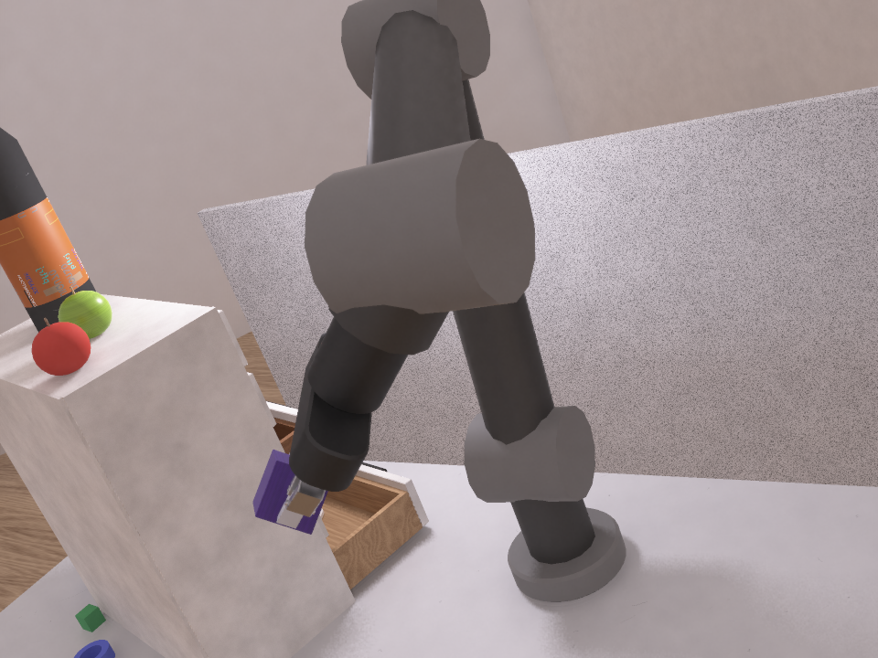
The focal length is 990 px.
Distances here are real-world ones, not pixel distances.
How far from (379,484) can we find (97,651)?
447 millimetres

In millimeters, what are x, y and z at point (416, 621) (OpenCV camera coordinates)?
(-27, 354, 1200)

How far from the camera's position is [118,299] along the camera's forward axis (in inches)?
51.69

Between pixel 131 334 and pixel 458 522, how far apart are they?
20.06 inches

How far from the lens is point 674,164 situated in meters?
1.352

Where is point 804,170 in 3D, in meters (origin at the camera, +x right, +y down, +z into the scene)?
(0.463, -0.201, 1.261)

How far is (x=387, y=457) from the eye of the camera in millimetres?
2008

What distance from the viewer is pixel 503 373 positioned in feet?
3.513

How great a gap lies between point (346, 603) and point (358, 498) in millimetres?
206

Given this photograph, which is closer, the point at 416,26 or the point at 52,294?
the point at 416,26

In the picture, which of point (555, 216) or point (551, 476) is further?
point (555, 216)

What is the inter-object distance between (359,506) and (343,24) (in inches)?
28.61

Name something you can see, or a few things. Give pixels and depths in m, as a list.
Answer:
- cube (90, 618): 1.429 m

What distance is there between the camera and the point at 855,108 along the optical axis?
119.1 cm

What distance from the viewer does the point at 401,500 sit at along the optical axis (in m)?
1.337

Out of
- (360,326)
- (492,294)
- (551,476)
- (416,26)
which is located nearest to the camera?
(492,294)

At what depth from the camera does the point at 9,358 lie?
4.041 feet

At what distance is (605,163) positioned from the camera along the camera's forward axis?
1.406 m
